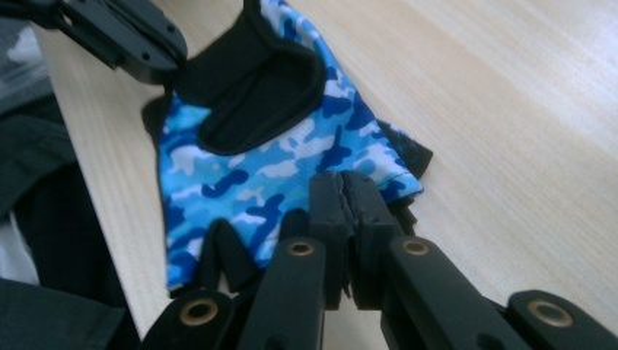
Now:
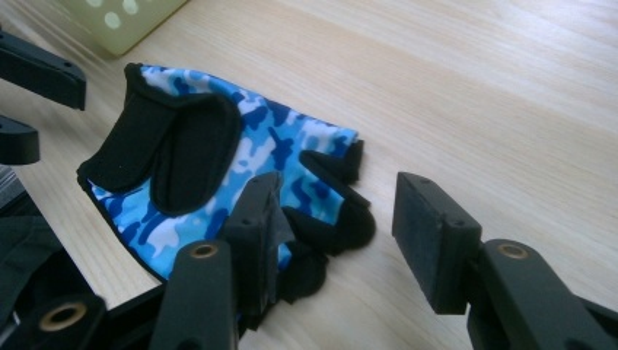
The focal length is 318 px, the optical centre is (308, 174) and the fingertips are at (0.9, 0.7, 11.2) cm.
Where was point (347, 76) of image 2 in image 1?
[425, 79]
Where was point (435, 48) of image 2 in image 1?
[528, 76]
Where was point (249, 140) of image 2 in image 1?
[313, 125]
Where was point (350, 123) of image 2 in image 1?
[416, 130]
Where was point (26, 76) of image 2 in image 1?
out of view
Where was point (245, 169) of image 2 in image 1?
[289, 150]
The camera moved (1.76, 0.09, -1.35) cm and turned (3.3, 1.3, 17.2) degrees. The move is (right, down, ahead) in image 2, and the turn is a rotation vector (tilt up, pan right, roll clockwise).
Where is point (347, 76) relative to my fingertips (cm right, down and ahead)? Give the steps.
Same point in image 1: (425, 79)
Lens distortion: small
Without the rotation = (425, 79) rotated by (-3.3, -1.3, -17.2) degrees = (385, 71)
Shift in x = 385 - 347 = 38 px
Pixels from centre = 385 - 308 = 77 px
Depth = (focal length · move right - pixels from centre · move ahead) / shift = (318 · 1.76 - 77 · (-1.35)) / 38 = (559.68 - (-103.95)) / 38 = 663.63 / 38 = 17.5 cm
Right of the camera = (x - centre x) · depth / focal length = (347 - 308) · 17.5 / 318 = 2.1 cm
Down from the camera = (y - centre y) · depth / focal length = (76 - 174) · 17.5 / 318 = -5.4 cm
From the fingertips = (right, down, depth) - fingertips = (2.1, -5.4, 17.5) - (0.9, 0.7, 11.2) = (1.2, -6.1, 6.3) cm
Between the fingers? no
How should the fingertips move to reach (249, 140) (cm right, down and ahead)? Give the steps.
Same point in image 1: (313, 125)
Lens distortion: small
Without the rotation = (313, 125) rotated by (-3.3, -1.3, -17.2) degrees = (294, 145)
Shift in x = 294 - 249 = 45 px
Pixels from centre = 294 - 308 = -14 px
Depth = (focal length · move right - pixels from centre · move ahead) / shift = (318 · 1.76 - (-14) · (-1.35)) / 45 = (559.68 - 18.9) / 45 = 540.78 / 45 = 12.0 cm
Right of the camera = (x - centre x) · depth / focal length = (249 - 308) · 12.0 / 318 = -2.2 cm
Down from the camera = (y - centre y) · depth / focal length = (140 - 174) · 12.0 / 318 = -1.3 cm
From the fingertips = (right, down, depth) - fingertips = (-2.2, -1.3, 12.0) - (0.9, 0.7, 11.2) = (-3.1, -2.0, 0.8) cm
Between the fingers? maybe
